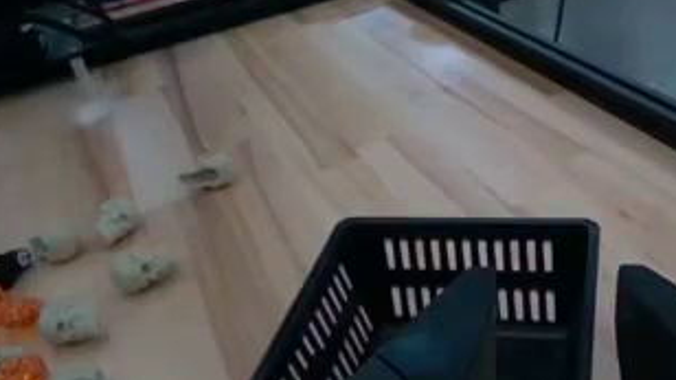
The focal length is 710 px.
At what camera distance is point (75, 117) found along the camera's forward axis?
24.99 inches

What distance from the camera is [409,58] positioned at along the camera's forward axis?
603 millimetres

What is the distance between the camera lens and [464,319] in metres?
0.09

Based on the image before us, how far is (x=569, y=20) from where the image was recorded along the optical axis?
9.035 feet

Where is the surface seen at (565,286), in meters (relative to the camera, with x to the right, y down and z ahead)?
(0.093, 0.040, 0.284)

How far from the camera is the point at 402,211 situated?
0.41 meters

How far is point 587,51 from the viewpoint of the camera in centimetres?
247.7

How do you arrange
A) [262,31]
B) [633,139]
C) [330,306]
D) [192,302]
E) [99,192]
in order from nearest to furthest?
1. [330,306]
2. [192,302]
3. [633,139]
4. [99,192]
5. [262,31]

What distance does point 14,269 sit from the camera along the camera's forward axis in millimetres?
441

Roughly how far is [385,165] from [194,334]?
0.529 ft

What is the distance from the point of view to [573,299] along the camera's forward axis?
0.28 meters

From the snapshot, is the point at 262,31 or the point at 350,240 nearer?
the point at 350,240

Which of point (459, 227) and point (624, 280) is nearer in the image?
point (624, 280)

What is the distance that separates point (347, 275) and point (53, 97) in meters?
0.47

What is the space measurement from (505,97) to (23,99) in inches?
17.19

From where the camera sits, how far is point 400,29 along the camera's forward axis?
2.182ft

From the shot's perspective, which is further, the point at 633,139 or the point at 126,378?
the point at 633,139

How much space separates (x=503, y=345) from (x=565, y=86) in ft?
0.86

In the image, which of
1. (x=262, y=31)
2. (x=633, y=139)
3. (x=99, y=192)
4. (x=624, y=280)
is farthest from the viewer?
(x=262, y=31)

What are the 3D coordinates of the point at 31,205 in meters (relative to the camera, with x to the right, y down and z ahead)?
(-0.197, 0.010, 0.519)

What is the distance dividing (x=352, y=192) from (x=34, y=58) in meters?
0.40

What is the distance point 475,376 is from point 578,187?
1.115 ft

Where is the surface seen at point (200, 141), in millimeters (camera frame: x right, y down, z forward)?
(-96, -35, 549)
